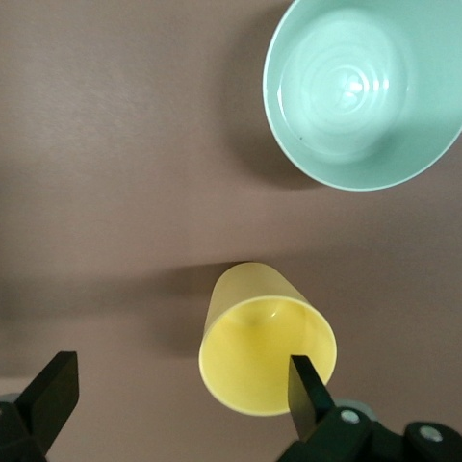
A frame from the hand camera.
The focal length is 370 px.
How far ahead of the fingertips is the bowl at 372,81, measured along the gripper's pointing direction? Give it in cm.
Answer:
9.2
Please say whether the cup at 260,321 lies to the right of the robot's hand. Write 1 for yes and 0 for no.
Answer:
1
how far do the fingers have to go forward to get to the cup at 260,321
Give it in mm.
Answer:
122
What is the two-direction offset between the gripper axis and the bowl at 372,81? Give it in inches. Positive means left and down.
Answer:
-4.6, -6.1
